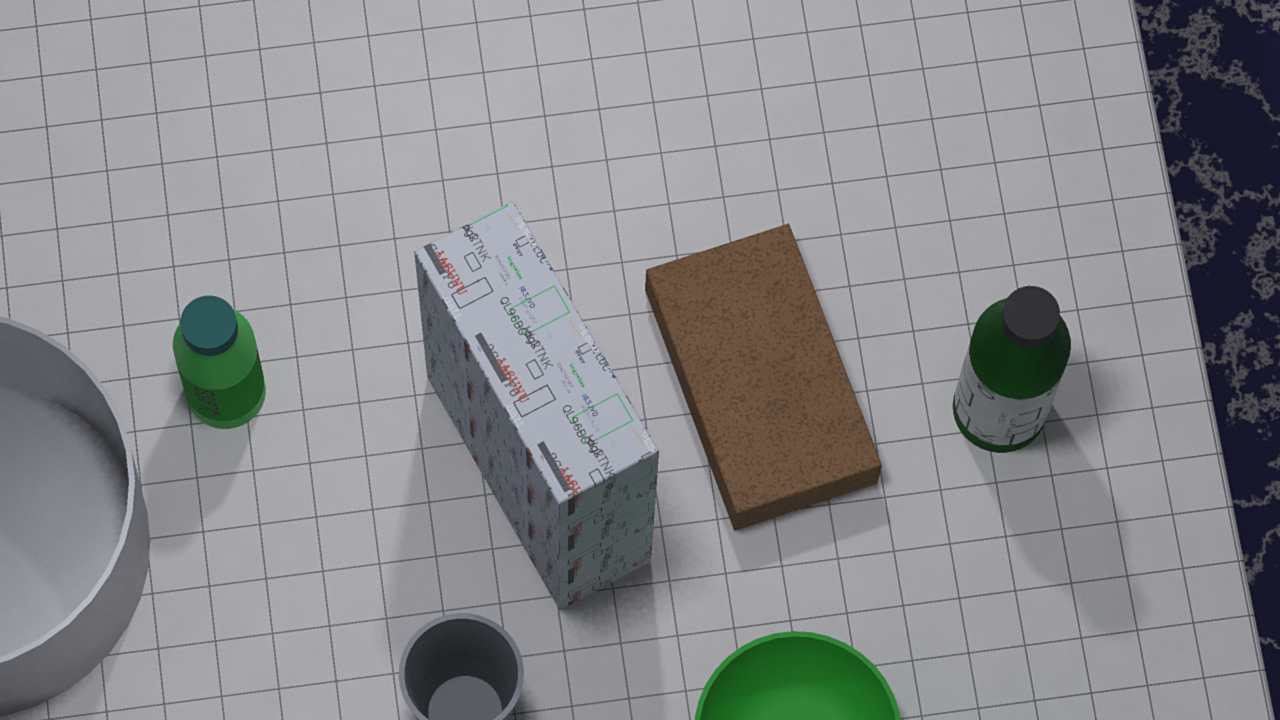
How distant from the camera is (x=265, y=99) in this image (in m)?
2.320

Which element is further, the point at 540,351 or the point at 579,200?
the point at 579,200

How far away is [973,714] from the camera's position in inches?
87.09

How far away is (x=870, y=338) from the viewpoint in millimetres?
2280

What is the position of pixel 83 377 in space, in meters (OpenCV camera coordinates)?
(-0.299, 0.009, 2.161)

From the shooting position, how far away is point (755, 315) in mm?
2245

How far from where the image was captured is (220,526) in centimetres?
223.8

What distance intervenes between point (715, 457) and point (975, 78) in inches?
11.33

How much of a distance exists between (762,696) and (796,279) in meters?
0.235

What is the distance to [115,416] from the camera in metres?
2.137

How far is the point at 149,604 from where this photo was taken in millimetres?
2224

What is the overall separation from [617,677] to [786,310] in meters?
0.225

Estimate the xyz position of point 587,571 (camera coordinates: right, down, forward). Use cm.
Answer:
(-2.8, 11.5, 218.1)

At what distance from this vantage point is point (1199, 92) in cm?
316.0

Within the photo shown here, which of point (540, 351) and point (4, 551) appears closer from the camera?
point (540, 351)

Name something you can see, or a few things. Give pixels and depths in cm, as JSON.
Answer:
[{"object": "box", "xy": [762, 376], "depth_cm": 223.4}]

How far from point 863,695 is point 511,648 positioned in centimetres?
20.5
